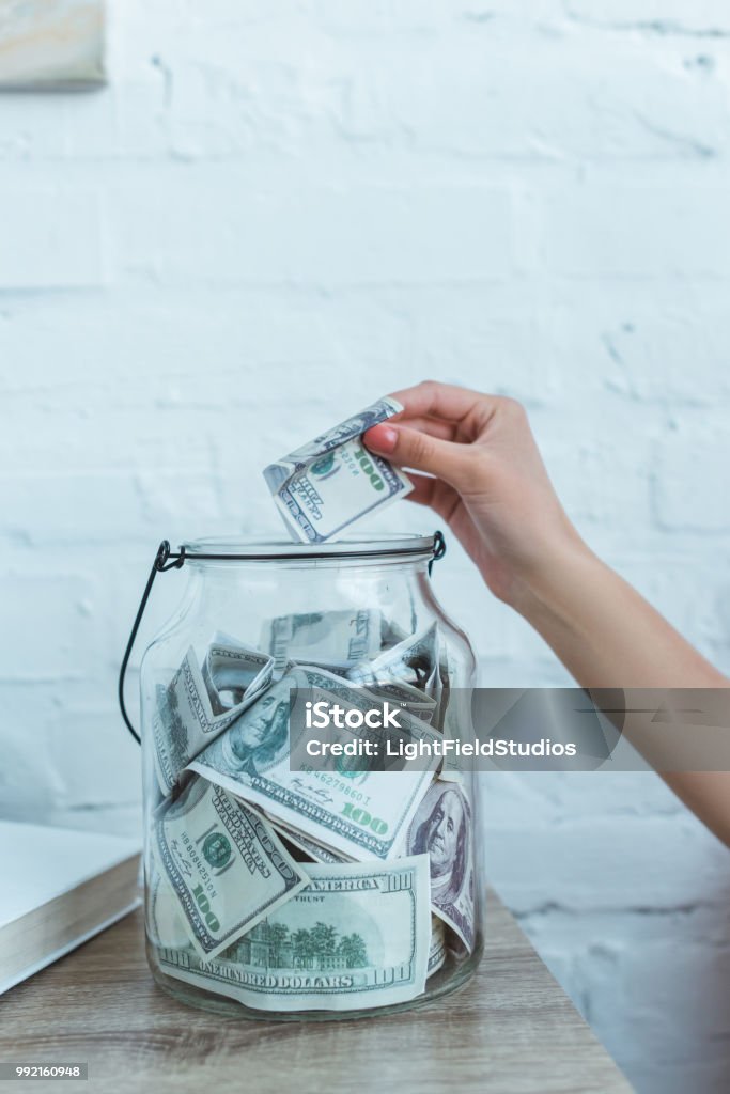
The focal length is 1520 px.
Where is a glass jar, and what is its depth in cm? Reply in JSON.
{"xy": [282, 834], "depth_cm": 75.5}
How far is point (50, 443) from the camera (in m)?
1.070
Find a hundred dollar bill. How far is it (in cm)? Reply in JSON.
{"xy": [328, 944], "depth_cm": 75.1}
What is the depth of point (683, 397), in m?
1.095
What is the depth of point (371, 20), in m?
1.064
